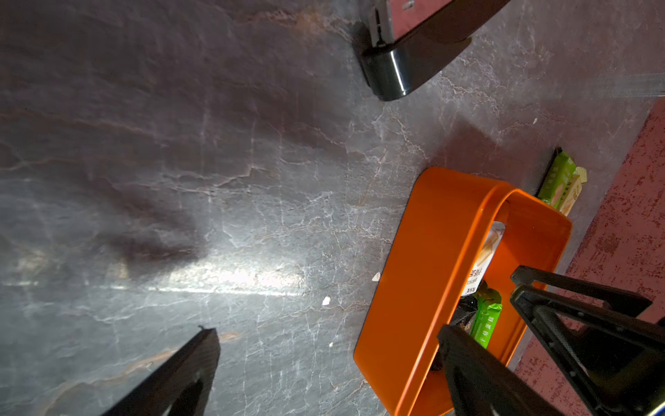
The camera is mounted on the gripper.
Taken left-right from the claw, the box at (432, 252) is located 7.1 cm right.
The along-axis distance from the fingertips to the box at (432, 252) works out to 7.0 cm.
